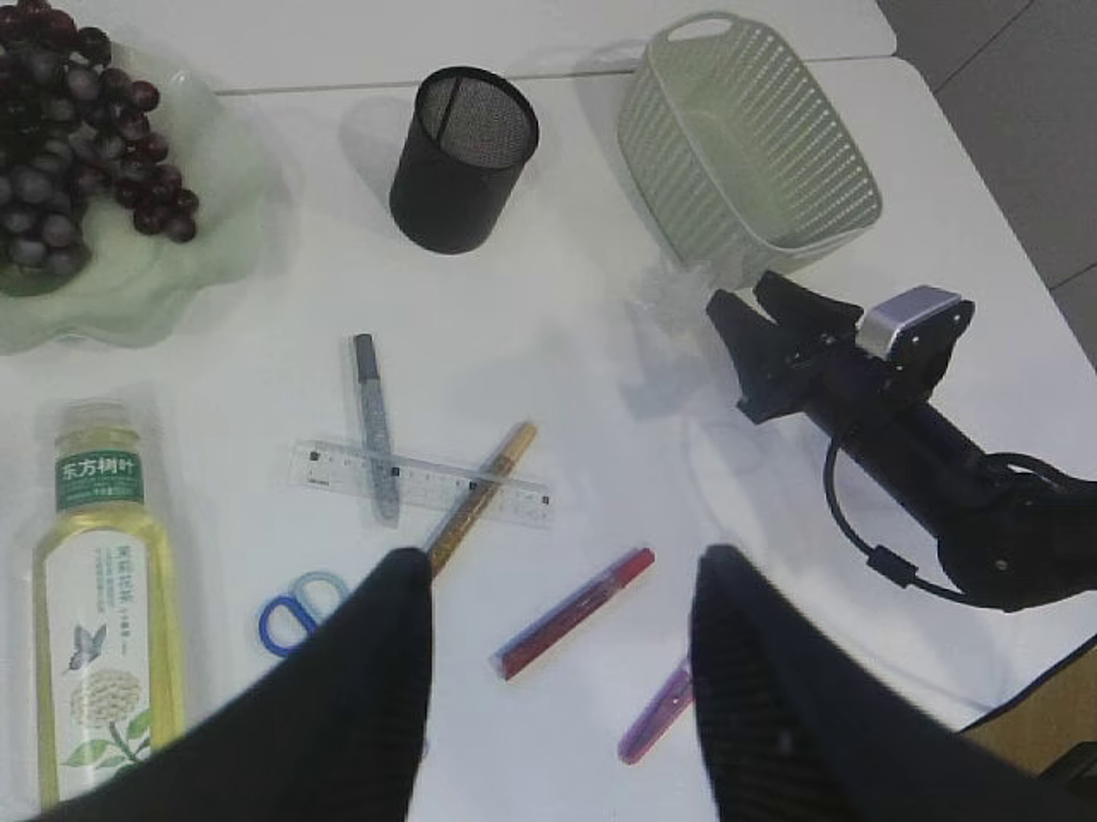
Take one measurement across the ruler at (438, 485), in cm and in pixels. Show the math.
True size ≈ 16.9 cm
Edges: (291, 460), (553, 506)
Size in the image = sqrt((553 - 291)^2 + (506 - 460)^2) = 266 px
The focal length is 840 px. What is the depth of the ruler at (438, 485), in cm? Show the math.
Distance from the camera = focal length * true size / size in the image = 840 * 16.9 / 266 = 53.4 cm
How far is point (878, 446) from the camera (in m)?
0.474
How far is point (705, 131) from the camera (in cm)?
76.3
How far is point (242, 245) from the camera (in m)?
0.524
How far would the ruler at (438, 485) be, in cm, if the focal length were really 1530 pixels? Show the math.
Distance from the camera = focal length * true size / size in the image = 1530 * 16.9 / 266 = 97.2 cm
